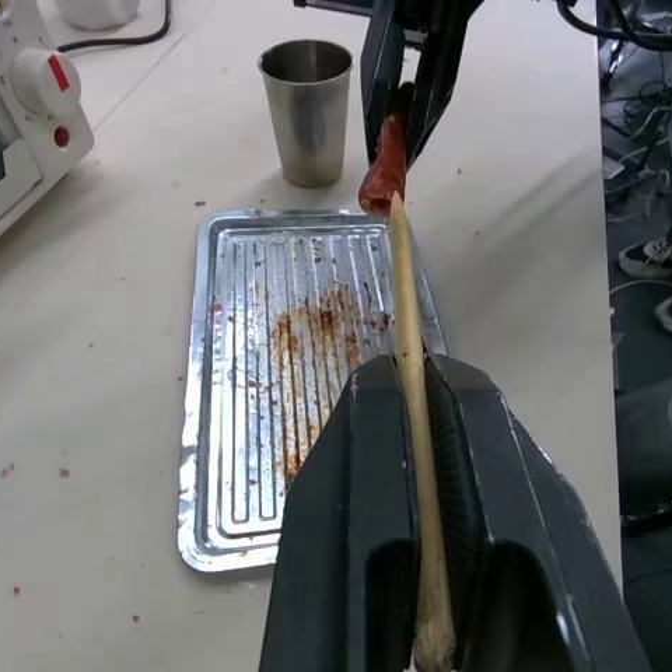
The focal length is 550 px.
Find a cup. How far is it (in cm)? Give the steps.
Location: (305, 70)
Endpoints: (305, 41), (305, 186)
Apparent size = 186 - 41 = 145 px
Physical size ~ 9.7 cm
Depth = focal length * physical size / apparent size = 550 * 9.7 / 145 = 36.8 cm
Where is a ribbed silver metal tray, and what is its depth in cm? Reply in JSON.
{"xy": [293, 307], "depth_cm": 31.6}
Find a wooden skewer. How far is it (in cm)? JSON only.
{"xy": [433, 644], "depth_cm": 6.5}
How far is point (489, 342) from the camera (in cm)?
29.2
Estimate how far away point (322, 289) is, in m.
0.325
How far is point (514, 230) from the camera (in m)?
0.350
